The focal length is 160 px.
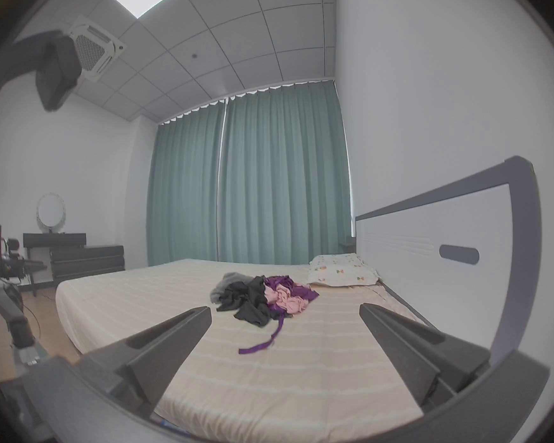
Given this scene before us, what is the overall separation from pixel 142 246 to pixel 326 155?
329.4 centimetres

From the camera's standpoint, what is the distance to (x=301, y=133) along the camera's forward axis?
196.5 cm

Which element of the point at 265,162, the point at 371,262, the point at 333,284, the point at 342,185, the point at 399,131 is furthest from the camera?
the point at 265,162

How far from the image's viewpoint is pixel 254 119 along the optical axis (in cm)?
213.1

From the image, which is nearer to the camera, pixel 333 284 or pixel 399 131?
pixel 399 131

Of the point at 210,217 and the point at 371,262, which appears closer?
the point at 371,262

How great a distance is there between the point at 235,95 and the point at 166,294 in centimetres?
285.0

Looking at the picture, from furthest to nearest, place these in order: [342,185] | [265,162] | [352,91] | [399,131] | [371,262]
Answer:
[265,162] > [342,185] > [352,91] > [371,262] > [399,131]

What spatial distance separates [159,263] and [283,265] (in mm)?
2290

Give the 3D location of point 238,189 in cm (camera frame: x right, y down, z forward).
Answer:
(-51.0, -41.9, 212.2)

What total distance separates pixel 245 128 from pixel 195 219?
58.82 inches

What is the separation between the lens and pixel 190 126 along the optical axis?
241.5 centimetres

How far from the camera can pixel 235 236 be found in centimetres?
209.8

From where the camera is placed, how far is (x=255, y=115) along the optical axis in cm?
213.3

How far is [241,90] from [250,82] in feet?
0.750

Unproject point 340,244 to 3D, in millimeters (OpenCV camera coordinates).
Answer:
(738, 266, 1803)

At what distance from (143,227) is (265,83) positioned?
3132mm

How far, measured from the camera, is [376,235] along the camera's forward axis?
93.9 cm

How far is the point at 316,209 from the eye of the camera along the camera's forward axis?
1892mm

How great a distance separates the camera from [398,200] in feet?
2.139

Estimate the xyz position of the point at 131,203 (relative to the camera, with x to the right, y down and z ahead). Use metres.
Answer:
(-2.504, -0.331, 2.255)

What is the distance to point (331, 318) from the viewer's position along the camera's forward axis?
54.9 centimetres
